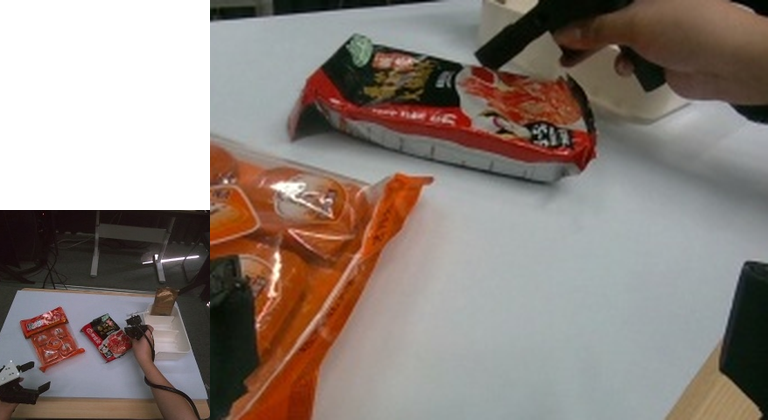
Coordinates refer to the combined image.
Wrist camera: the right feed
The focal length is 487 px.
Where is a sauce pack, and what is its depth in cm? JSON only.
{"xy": [447, 106], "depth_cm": 33.4}
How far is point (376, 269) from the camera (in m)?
0.240
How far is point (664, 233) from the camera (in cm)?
30.7
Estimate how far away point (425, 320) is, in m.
0.221
